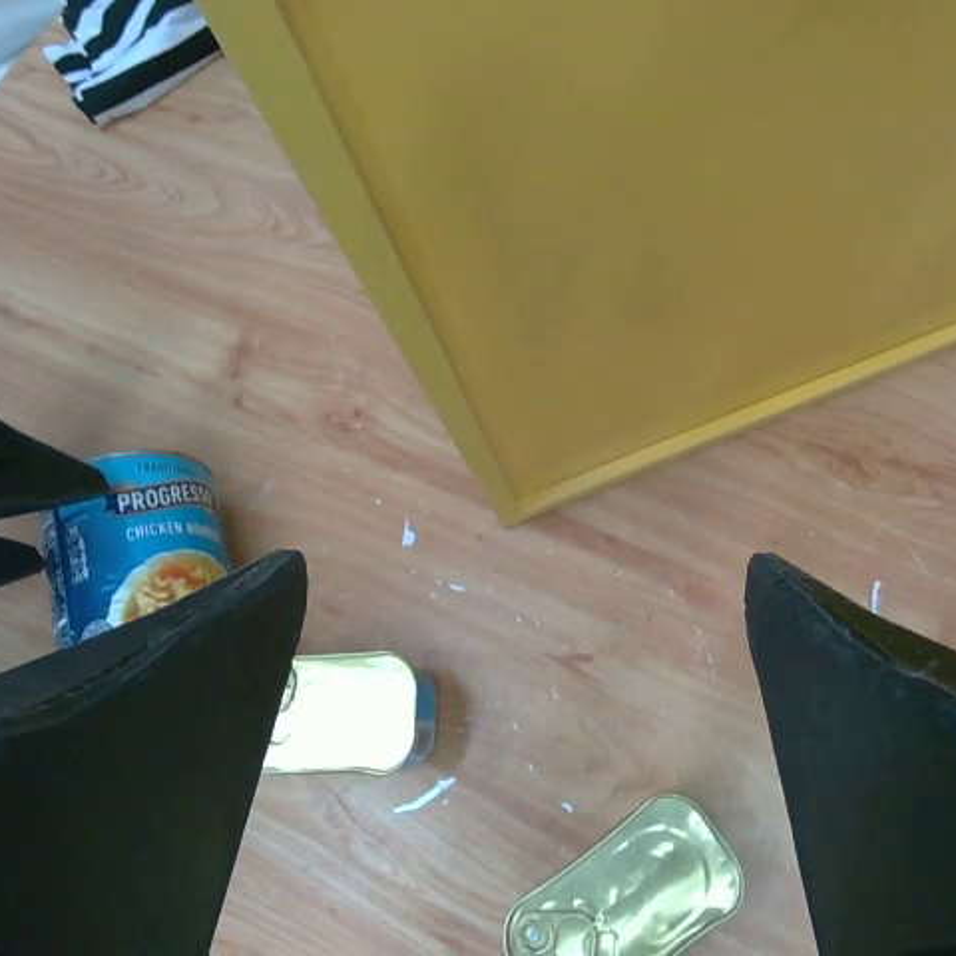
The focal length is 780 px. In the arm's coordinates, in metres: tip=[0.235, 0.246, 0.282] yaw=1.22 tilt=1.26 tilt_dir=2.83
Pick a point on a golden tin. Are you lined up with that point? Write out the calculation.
Golden tin: at (359, 712)
Going straight down, the gripper lands at: (599, 711)
Error right in the picture: about -0.108 m
Error up in the picture: about -0.004 m
Picture right, in the arm's axes = (cos(yaw), sin(yaw)) = (cos(1.22), sin(1.22)) = (0.344, 0.939)
Picture up, in the arm's axes = (-sin(yaw), cos(yaw)) = (-0.939, 0.344)
Move = error right * picture right + error up * picture up = -0.108 * (0.344, 0.939) + (-0.004) * (-0.939, 0.344) = (-0.033, -0.103) m
New position = tip + move = (0.235, 0.246) + (-0.033, -0.103) = (0.202, 0.143) m
Distance to move = sqrt((-0.033)^2 + (-0.103)^2) = 0.108 m
Lined up (within 0.02 m)? 0.108 >= 0.02, so no
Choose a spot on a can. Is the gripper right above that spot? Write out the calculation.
Can: at (126, 552)
Going straight down, the gripper lands at: (599, 711)
Error right in the picture: about -0.216 m
Error up in the picture: about 0.064 m
Picture right, in the arm's axes = (cos(yaw), sin(yaw)) = (cos(1.22), sin(1.22)) = (0.344, 0.939)
Picture up, in the arm's axes = (-sin(yaw), cos(yaw)) = (-0.939, 0.344)
Move = error right * picture right + error up * picture up = -0.216 * (0.344, 0.939) + 0.064 * (-0.939, 0.344) = (-0.134, -0.181) m
New position = tip + move = (0.235, 0.246) + (-0.134, -0.181) = (0.101, 0.065) m
Distance to move = sqrt((-0.134)^2 + (-0.181)^2) = 0.225 m
Lined up (within 0.02 m)? 0.225 >= 0.02, so no
